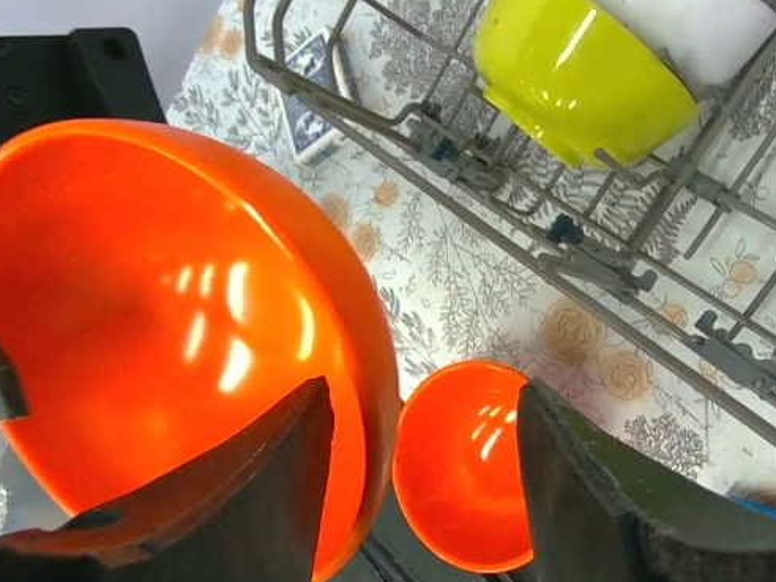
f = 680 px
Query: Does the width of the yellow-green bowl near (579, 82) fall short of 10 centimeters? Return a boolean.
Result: true
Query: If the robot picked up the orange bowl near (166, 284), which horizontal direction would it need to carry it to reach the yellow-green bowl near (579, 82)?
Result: right
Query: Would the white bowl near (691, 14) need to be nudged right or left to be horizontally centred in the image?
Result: left
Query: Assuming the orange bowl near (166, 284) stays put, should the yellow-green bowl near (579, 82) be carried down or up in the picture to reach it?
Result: down
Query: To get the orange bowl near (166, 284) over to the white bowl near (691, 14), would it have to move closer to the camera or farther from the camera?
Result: farther
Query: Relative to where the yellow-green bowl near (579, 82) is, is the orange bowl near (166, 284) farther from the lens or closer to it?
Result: closer
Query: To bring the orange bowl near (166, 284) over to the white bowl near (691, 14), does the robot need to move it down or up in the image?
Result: up
